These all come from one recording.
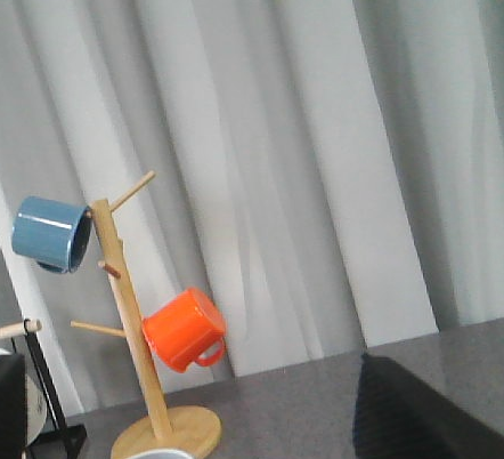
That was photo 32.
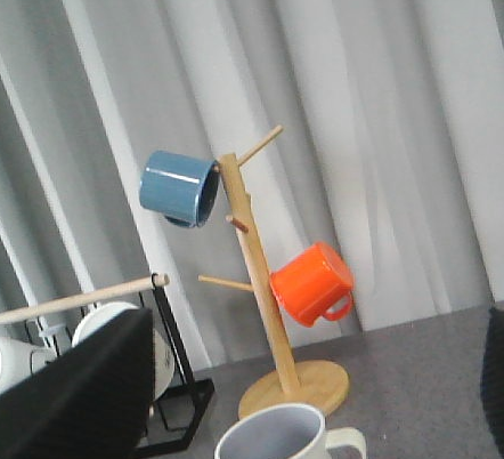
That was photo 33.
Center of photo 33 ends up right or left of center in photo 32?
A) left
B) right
A

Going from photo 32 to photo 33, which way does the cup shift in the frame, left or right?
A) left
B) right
B

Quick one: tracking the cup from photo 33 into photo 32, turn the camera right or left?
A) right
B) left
B

